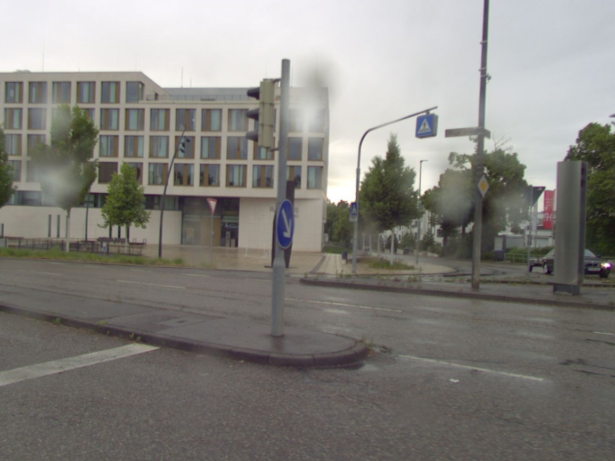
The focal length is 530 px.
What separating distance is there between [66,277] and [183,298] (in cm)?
700

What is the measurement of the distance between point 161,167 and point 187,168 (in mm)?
3986

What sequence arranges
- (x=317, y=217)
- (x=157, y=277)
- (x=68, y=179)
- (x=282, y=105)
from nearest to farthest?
1. (x=282, y=105)
2. (x=157, y=277)
3. (x=68, y=179)
4. (x=317, y=217)

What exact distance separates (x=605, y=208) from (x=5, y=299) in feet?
147

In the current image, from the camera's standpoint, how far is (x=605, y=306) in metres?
10.8

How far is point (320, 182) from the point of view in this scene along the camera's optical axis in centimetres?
6351

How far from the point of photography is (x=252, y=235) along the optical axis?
6485 centimetres

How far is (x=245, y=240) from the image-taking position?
6509 cm

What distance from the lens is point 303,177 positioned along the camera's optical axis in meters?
62.6

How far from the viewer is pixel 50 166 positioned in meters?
26.2

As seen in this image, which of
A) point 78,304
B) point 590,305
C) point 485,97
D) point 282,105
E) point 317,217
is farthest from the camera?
point 317,217

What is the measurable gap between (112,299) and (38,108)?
6483cm

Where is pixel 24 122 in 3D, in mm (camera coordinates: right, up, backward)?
(-35931, 13302, -64213)

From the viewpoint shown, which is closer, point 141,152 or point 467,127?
point 467,127

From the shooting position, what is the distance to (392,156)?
103 feet

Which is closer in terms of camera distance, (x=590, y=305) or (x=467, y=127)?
(x=590, y=305)

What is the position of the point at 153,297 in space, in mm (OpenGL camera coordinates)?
(-3201, -1355, -10767)

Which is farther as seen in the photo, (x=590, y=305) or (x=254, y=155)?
(x=254, y=155)

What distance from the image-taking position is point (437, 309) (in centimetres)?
992

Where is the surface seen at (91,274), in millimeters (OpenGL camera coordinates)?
(-6901, -1386, -16384)

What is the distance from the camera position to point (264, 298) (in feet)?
36.5

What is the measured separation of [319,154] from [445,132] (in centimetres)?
4905

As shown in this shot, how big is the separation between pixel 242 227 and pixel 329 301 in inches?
2169
